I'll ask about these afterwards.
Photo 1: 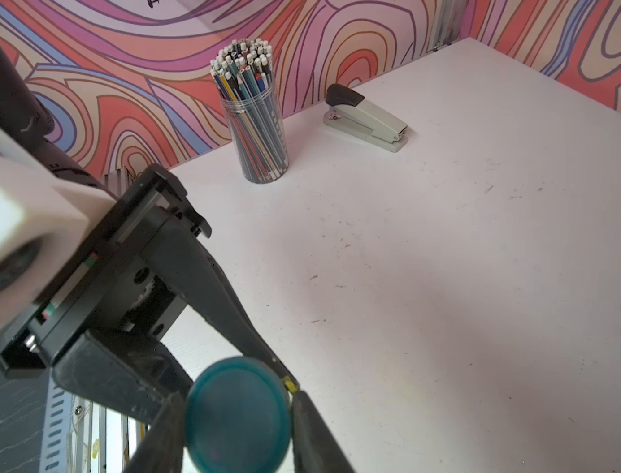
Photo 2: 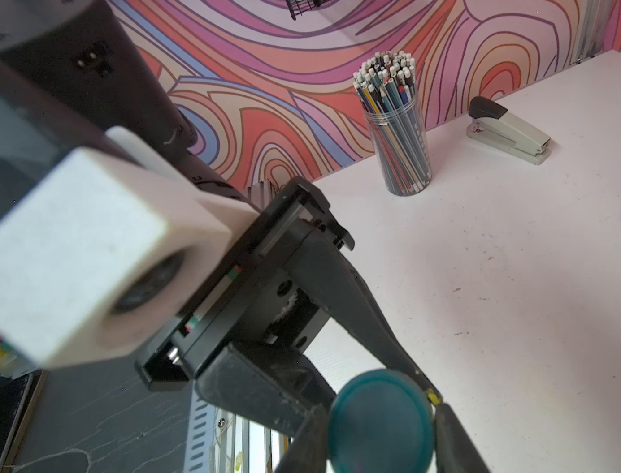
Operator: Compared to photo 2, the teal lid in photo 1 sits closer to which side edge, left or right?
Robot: Left
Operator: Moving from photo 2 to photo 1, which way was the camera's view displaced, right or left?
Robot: Right
